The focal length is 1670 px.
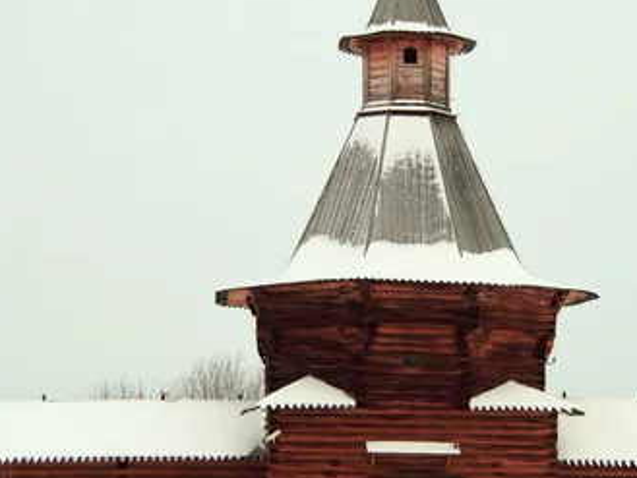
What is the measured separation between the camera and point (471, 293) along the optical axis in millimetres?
28036

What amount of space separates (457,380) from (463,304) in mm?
1297

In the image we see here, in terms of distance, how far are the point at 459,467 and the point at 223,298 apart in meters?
5.82

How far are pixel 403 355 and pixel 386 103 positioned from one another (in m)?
5.48

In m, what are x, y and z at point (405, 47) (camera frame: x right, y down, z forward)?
(1.65, -3.63, 31.53)

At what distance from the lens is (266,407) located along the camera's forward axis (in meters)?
27.4

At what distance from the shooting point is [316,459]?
27.8 meters

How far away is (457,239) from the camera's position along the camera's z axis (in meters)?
29.1

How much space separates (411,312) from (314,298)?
171cm

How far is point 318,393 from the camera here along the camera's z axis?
2781cm

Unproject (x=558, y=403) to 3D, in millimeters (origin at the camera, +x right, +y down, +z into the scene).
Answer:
(4090, 2806, 28233)

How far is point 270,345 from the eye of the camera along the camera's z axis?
29365 mm

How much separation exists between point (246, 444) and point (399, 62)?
7790 millimetres

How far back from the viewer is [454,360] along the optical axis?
92.9 ft

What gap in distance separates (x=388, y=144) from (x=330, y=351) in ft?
14.2

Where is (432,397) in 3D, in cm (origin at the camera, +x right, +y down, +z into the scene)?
(194, 270, 2822)

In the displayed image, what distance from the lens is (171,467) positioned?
29167mm

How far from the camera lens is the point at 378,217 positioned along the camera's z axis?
29.3 meters
